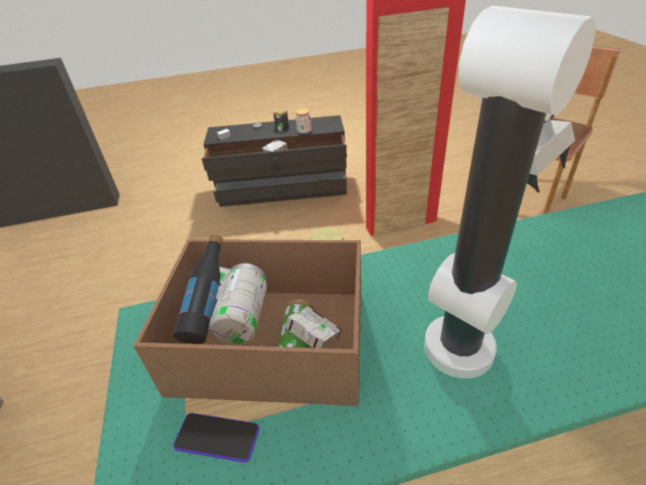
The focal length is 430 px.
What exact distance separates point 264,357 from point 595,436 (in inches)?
54.57

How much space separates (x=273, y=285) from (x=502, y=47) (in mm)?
732

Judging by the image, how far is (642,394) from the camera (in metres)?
0.824

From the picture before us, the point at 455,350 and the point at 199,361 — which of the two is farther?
the point at 455,350

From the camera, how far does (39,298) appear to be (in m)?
2.220

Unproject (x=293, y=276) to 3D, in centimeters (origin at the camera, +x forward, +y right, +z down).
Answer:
(104.0, -7.1, 8.0)

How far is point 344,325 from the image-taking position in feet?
3.258

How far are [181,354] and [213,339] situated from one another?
0.208 m

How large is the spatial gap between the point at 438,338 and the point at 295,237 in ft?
5.355

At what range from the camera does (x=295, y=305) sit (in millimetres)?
962

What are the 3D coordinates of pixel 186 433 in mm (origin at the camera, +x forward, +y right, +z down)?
(811, -255, 357)

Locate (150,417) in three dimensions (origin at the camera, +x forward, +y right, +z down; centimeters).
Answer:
(85.1, -33.8, 34.3)

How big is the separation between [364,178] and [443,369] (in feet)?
7.070

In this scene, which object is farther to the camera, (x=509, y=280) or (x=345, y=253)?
(x=345, y=253)

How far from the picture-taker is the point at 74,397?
176.7 centimetres

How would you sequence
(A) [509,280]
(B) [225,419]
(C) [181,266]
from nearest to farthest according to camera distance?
(A) [509,280], (B) [225,419], (C) [181,266]

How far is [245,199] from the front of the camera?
8.633ft

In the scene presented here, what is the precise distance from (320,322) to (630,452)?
131.7 cm

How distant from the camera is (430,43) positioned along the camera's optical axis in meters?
1.833

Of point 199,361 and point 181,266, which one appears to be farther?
point 181,266

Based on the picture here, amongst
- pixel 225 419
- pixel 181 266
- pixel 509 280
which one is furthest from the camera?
pixel 181 266

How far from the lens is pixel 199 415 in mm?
837

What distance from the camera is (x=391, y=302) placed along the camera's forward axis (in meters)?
1.041
